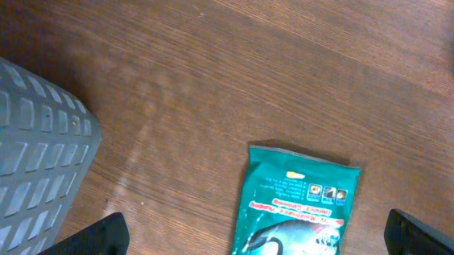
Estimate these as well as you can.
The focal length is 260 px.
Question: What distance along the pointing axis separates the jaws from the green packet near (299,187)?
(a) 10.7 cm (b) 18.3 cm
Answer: b

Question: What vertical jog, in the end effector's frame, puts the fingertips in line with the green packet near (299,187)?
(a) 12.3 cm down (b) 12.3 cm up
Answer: a

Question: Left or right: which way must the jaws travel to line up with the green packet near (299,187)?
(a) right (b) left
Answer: a

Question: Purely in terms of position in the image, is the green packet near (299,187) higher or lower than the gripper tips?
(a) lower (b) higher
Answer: b

